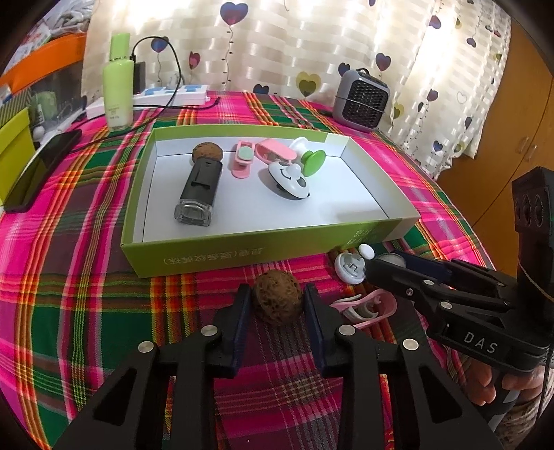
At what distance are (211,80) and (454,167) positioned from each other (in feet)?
3.474

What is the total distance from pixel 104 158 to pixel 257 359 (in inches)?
10.33

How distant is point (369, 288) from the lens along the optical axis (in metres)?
0.150

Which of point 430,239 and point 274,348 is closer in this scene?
point 274,348

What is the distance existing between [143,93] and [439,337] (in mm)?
500

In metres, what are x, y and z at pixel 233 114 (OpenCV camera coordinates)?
(-0.071, -0.199, 0.305)

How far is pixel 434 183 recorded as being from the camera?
351mm

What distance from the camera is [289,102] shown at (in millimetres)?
432

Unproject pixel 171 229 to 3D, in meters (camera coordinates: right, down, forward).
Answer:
(-0.077, -0.005, 0.144)

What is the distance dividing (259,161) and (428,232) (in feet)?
0.746

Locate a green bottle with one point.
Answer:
(117, 93)

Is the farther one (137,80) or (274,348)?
(137,80)

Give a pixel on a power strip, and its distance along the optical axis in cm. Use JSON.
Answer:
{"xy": [190, 97], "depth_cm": 30.1}

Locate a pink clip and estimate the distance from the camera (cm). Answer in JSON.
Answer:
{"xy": [366, 308], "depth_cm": 12.6}

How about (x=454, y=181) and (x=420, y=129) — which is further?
(x=454, y=181)

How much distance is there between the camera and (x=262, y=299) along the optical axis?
0.349 feet

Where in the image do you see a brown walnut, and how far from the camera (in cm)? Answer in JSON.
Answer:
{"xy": [277, 305], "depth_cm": 10.4}

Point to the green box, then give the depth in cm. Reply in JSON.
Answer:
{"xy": [242, 249], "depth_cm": 12.3}

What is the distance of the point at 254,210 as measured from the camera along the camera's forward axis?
0.175 m

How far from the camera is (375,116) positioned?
0.377 m

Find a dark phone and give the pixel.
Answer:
(38, 173)

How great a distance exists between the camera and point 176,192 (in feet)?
0.549

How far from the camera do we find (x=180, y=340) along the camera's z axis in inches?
3.95
